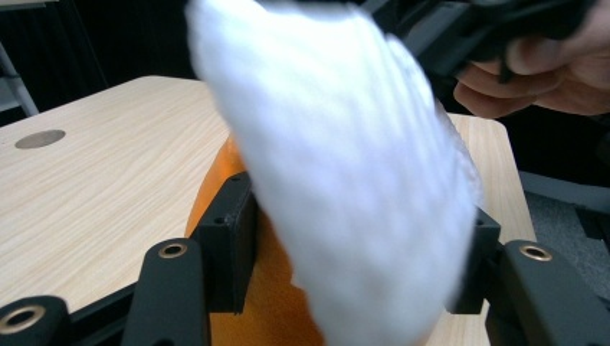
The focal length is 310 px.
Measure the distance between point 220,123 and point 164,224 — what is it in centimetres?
18.5

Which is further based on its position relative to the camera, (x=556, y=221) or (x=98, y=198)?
(x=556, y=221)

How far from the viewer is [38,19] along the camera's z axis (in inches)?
68.88

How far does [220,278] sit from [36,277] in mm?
207

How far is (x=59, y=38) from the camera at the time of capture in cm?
186.2

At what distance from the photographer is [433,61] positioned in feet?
0.266

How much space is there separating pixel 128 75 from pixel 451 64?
5.238ft

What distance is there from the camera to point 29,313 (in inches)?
2.26

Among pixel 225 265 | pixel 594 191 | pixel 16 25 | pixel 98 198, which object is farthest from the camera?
pixel 16 25

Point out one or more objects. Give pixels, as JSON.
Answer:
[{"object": "wipe", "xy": [346, 179]}]

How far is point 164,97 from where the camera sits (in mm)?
481

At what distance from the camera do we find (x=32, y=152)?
345mm

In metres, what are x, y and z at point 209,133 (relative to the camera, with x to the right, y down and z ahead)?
(-0.115, -0.048, 0.375)

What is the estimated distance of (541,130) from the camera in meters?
1.108

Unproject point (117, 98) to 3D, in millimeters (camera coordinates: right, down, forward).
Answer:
(-291, -116, 481)

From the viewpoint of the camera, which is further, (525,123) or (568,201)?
(568,201)

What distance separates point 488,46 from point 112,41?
157.1 centimetres

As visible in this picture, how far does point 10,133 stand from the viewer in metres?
0.385
